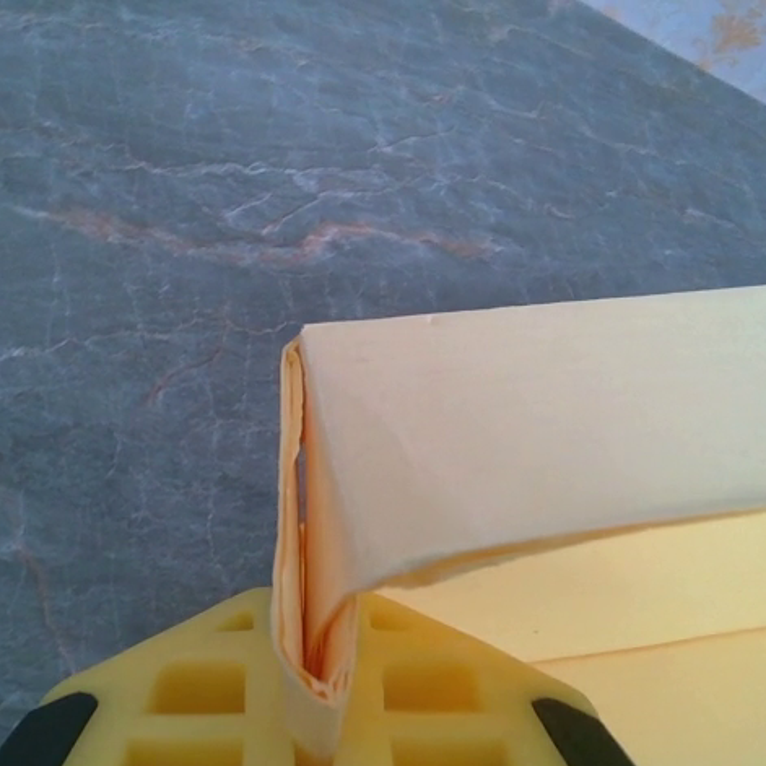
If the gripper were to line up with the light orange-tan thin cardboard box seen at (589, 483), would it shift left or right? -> Right.
